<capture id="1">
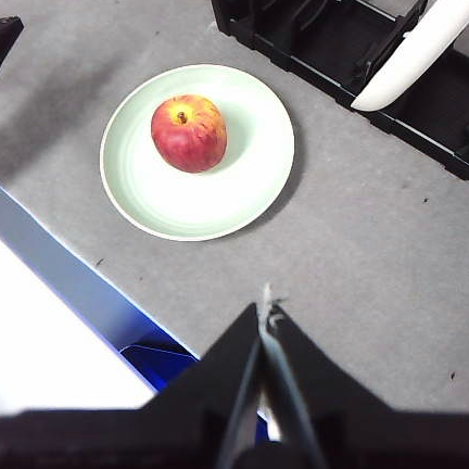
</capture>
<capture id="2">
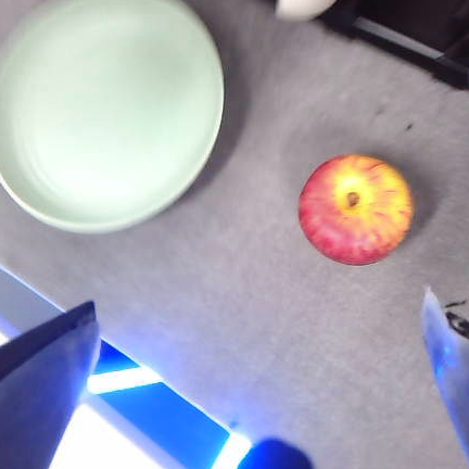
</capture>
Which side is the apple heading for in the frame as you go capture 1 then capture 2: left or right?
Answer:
Right.
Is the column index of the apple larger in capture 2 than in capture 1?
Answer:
Yes.
